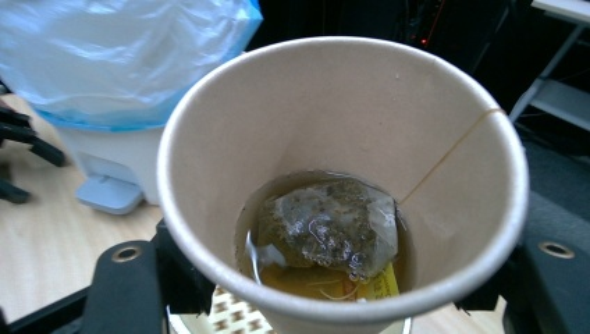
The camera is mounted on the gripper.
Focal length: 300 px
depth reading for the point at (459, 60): 1.62 meters
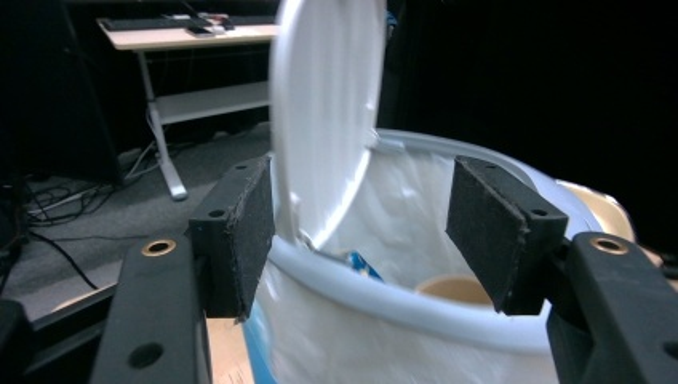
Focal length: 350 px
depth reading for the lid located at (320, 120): 0.19 meters
